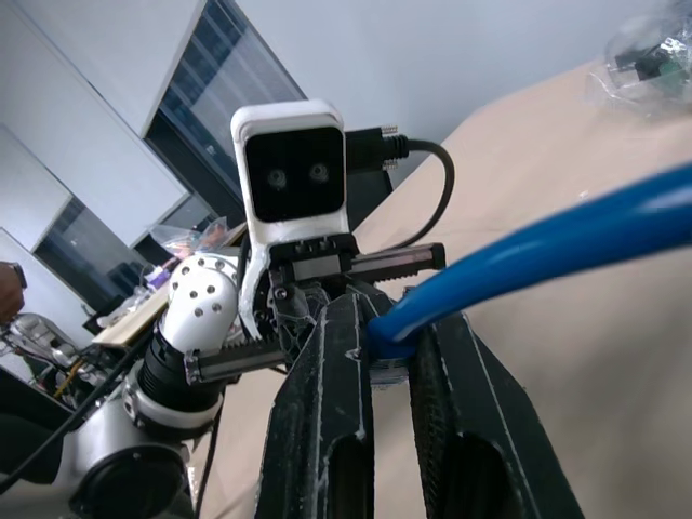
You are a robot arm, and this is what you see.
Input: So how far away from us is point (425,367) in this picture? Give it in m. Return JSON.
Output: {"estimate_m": 0.070}
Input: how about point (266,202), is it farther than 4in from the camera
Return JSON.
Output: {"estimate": true}
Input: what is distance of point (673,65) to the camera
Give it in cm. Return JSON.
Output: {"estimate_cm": 35.3}
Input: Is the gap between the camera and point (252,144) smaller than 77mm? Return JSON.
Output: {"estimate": false}
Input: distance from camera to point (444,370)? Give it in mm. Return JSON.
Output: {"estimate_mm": 65}
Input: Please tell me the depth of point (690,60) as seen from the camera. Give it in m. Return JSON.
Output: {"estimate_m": 0.351}
